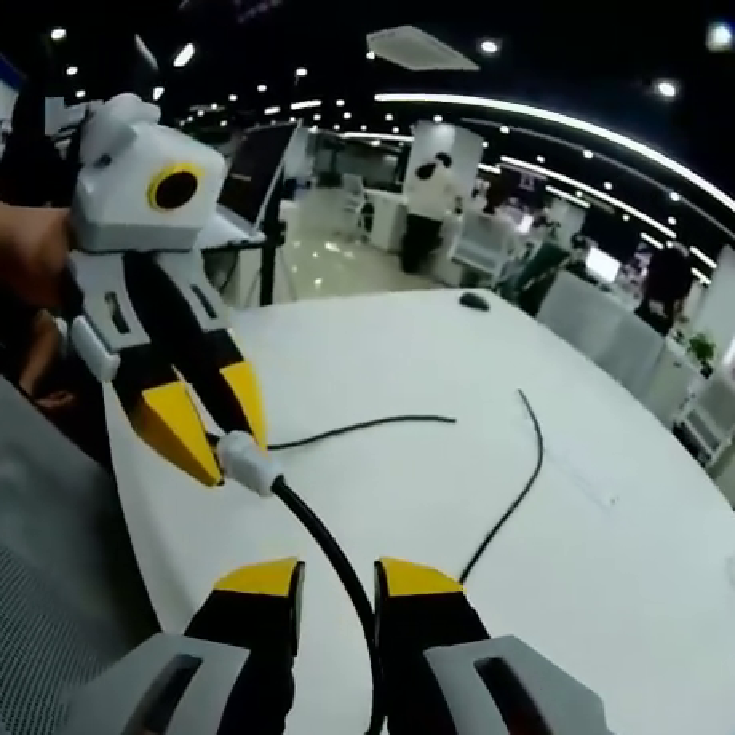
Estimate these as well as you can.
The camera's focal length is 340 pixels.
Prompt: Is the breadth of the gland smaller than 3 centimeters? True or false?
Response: True.

